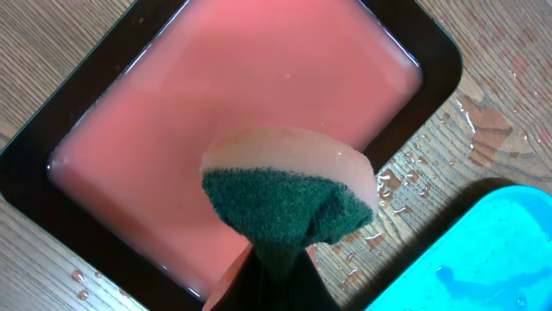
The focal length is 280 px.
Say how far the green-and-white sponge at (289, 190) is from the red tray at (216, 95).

15.7 cm

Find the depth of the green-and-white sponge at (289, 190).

7.4 cm

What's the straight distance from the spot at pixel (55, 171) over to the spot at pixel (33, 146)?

2.9 cm

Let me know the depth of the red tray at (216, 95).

21.2 cm

